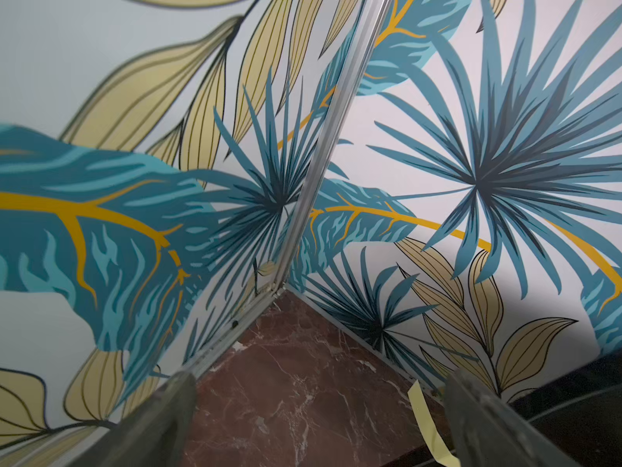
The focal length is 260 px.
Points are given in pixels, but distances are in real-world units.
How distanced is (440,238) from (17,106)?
1.959 ft

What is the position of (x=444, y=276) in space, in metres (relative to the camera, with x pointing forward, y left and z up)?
(0.568, -0.297, -0.089)

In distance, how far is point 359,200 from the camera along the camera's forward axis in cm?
60.1

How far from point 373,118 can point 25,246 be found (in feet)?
1.715

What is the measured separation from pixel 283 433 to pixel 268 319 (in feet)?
0.759

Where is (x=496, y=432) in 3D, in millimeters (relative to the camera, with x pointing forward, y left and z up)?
(68, -49, -50)

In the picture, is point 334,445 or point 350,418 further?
point 350,418

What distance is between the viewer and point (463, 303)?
0.570m

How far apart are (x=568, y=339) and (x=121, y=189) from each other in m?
0.762

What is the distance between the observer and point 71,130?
0.616ft

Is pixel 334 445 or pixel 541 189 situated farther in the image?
pixel 334 445

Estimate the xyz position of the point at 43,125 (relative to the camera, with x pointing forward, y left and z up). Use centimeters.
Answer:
(17.4, 17.3, 6.5)

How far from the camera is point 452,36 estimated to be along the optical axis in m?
0.425

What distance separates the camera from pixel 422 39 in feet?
1.461

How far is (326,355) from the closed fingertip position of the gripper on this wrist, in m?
0.596

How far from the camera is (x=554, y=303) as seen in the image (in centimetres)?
48.7

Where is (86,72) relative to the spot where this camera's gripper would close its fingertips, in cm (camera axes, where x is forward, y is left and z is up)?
(8.2, 15.2, 15.0)

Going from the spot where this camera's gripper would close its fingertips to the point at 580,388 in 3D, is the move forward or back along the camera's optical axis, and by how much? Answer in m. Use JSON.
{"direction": "forward", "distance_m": 0.039}

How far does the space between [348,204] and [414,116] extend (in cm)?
22.3

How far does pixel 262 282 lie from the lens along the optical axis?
757mm

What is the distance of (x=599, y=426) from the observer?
138 millimetres

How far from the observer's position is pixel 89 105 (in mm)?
189

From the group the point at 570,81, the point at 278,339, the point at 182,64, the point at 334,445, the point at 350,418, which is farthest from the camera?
the point at 278,339

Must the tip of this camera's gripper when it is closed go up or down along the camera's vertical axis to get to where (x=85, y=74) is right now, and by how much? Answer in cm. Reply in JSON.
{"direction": "up", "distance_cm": 14.9}

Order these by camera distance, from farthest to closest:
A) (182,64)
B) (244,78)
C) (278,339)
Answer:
(278,339)
(244,78)
(182,64)

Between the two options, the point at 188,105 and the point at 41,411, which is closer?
the point at 188,105

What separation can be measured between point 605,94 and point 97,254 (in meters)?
0.680
